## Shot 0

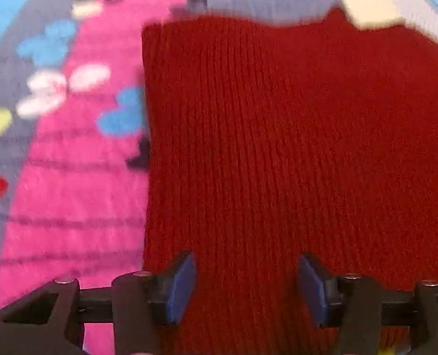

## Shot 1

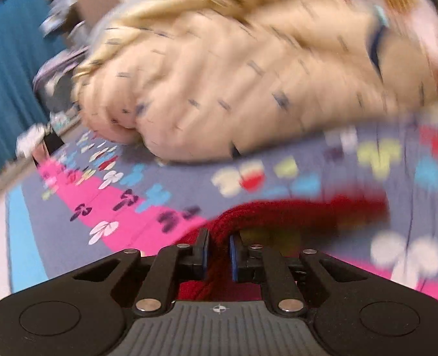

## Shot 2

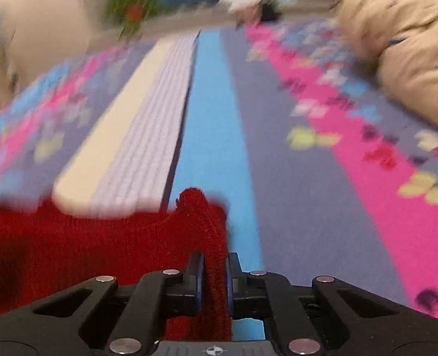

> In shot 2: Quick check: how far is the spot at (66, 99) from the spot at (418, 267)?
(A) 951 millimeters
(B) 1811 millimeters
A
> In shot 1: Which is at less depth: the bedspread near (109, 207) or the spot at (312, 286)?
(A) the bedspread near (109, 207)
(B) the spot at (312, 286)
B
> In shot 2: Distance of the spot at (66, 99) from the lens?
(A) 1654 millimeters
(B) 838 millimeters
B
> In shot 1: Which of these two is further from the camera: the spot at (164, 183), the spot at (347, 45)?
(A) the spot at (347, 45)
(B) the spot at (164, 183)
B
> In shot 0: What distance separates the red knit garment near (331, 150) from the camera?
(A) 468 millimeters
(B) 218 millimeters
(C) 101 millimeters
B
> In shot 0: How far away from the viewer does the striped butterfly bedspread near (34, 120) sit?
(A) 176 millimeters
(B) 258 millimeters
B
